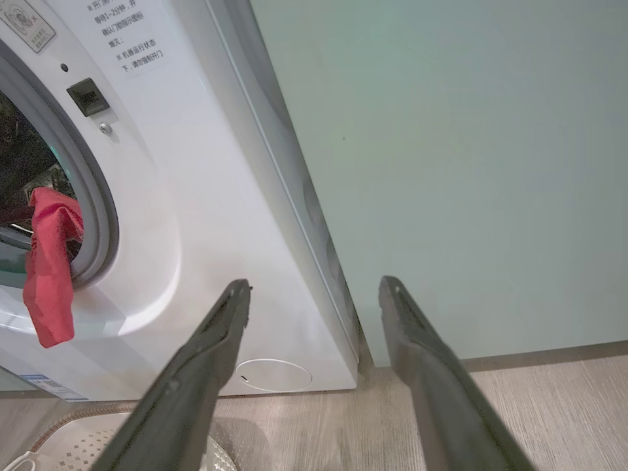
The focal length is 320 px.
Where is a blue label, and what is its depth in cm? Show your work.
Pixel: (51, 386)
Opposite edges: (25, 374), (80, 401)
Size in the image = √((80 - 25)² + (401 - 374)²) = 61 px
Physical size ≈ 11.2 cm
Distance = focal length × physical size / size in the image = 320 × 11.2 / 61 = 58.8 cm
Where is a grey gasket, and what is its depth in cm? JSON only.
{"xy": [103, 197], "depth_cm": 28.8}
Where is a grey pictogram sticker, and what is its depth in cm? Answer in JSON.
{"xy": [21, 20], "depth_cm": 19.4}
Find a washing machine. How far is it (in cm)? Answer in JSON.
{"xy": [174, 261], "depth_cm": 32.6}
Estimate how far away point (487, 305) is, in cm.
33.0
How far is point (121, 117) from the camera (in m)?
0.233
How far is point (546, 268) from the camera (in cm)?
29.0
